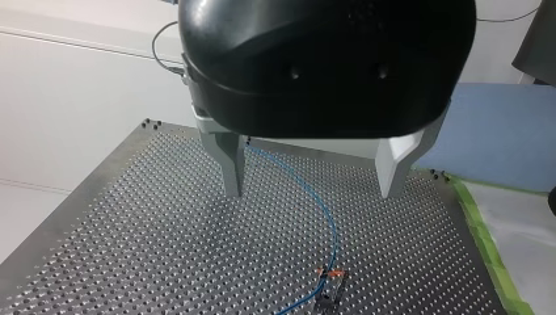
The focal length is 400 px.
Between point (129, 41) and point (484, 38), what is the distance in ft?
4.267

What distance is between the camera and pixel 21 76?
1.537 metres

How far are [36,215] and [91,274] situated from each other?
134.5cm

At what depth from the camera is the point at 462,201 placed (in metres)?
0.953

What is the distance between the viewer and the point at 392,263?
720 mm

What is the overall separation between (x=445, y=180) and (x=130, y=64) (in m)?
1.158

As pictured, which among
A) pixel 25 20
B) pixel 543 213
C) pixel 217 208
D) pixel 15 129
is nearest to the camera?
pixel 217 208

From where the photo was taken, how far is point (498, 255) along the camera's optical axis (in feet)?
2.594

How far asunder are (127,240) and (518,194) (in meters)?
0.949

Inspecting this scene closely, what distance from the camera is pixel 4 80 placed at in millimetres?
1551

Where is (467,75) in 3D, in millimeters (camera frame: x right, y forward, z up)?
(689, 1490, 352)

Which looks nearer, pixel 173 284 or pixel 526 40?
pixel 173 284

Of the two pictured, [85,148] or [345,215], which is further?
[85,148]

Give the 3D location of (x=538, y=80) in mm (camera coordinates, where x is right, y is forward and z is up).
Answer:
(943, 1472, 329)

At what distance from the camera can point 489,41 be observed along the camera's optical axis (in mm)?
1425

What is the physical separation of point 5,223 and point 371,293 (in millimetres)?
1611

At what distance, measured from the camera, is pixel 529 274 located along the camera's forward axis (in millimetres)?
755

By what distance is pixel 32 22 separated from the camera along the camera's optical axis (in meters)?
1.505

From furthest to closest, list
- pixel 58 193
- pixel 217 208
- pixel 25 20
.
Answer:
pixel 58 193 → pixel 25 20 → pixel 217 208

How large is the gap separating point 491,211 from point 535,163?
1.102 feet

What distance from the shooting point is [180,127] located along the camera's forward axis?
105.7cm

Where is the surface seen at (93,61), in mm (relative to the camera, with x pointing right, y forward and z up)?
(-701, 1487, 405)

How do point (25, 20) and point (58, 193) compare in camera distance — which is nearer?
point (25, 20)
